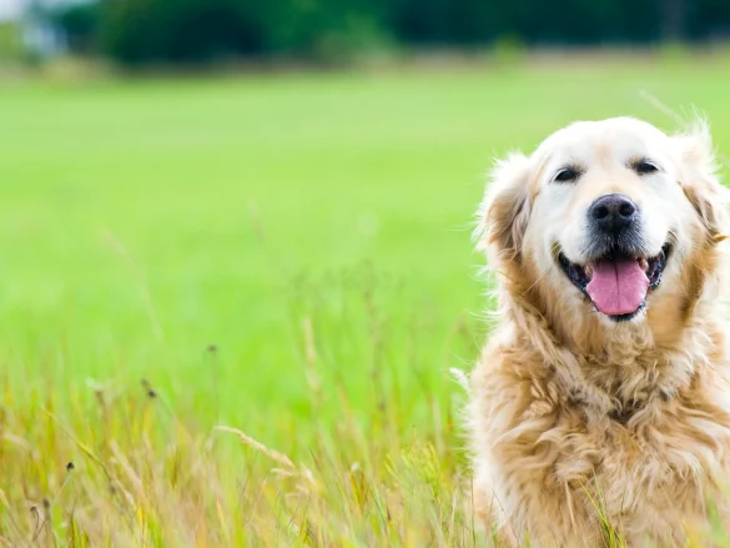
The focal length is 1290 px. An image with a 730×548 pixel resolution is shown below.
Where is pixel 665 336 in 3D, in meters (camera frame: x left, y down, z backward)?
(-0.91, 0.19, -3.83)

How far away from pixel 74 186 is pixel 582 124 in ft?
65.3

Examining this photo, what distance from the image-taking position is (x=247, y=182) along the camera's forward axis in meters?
23.1

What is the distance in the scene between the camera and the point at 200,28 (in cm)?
6823

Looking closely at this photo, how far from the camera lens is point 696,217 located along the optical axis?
406 centimetres

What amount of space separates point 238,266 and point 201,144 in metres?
16.4

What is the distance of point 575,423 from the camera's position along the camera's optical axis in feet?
12.2

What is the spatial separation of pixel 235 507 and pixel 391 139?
27105 mm

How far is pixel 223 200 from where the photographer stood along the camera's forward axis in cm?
2110

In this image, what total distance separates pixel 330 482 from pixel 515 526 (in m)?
0.53

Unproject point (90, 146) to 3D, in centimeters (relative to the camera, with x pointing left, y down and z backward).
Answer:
(649, -301, -3105)

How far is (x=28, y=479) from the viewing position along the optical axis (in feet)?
14.0

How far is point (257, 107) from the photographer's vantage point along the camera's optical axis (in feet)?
138

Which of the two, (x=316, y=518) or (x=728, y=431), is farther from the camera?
(x=728, y=431)

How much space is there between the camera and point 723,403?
3.66 meters

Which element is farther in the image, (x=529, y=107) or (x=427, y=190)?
(x=529, y=107)

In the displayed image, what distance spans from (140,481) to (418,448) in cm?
97

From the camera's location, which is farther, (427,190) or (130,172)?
(130,172)

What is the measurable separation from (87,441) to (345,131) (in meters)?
28.4

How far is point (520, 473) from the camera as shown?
3.62 metres

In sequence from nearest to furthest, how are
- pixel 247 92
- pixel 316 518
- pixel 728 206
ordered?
1. pixel 316 518
2. pixel 728 206
3. pixel 247 92

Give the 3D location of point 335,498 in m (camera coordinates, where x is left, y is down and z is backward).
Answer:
(0.07, 0.56, -3.22)

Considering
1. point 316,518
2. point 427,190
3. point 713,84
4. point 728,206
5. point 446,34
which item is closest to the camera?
point 316,518
